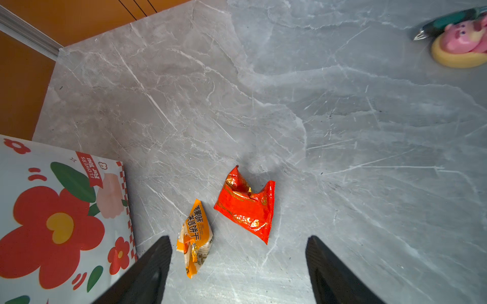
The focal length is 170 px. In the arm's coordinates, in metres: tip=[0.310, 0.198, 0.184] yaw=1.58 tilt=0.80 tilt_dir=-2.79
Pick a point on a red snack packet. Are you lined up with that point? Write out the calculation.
Red snack packet: pixel (246, 207)
Where the gripper would land, going straight down: (271, 217)
Error right in the picture ≈ -0.033 m
Error up in the picture ≈ 0.012 m
Picture right, in the arm's axes = (cos(yaw), sin(yaw)) = (cos(1.58), sin(1.58)) = (-0.009, 1.000)
Picture up, in the arm's axes = (-sin(yaw), cos(yaw)) = (-1.000, -0.009)
Move = error right * picture right + error up * picture up = -0.033 * (-0.009, 1.000) + 0.012 * (-1.000, -0.009) = (-0.012, -0.033) m
Goal = tip + move = (0.310, 0.198) + (-0.012, -0.033) = (0.298, 0.165) m
Length of the move = sqrt((-0.012)^2 + (-0.033)^2) = 0.035 m
Lined up (within 0.02 m)? 0.035 >= 0.02, so no
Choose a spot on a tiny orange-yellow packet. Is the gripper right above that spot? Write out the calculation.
Tiny orange-yellow packet: pixel (195, 240)
Where the gripper would land, going straight down: (271, 217)
Error right in the picture ≈ -0.098 m
Error up in the picture ≈ -0.025 m
Picture right, in the arm's axes = (cos(yaw), sin(yaw)) = (cos(1.58), sin(1.58)) = (-0.009, 1.000)
Picture up, in the arm's axes = (-sin(yaw), cos(yaw)) = (-1.000, -0.009)
Move = error right * picture right + error up * picture up = -0.098 * (-0.009, 1.000) + (-0.025) * (-1.000, -0.009) = (0.026, -0.098) m
Goal = tip + move = (0.310, 0.198) + (0.026, -0.098) = (0.336, 0.100) m
Length of the move = sqrt(0.026^2 + (-0.098)^2) = 0.101 m
Lined up (within 0.02 m)? 0.101 >= 0.02, so no
